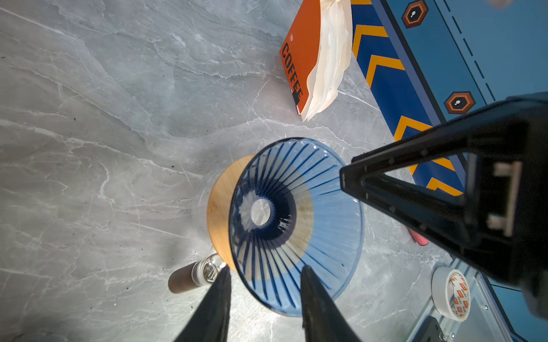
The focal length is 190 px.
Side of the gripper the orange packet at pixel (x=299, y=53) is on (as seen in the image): right
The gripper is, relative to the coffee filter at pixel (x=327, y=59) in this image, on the left.
